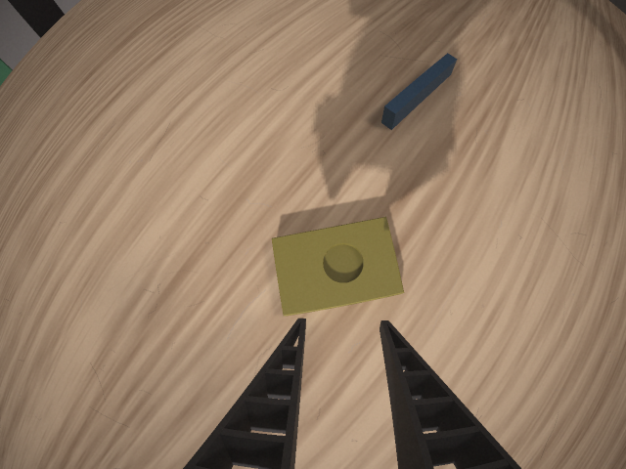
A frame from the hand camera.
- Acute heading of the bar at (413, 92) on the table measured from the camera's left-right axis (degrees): 45 deg
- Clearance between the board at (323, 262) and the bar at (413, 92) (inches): 2.5 inches
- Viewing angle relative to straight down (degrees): 16 deg
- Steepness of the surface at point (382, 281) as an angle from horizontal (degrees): 0 deg
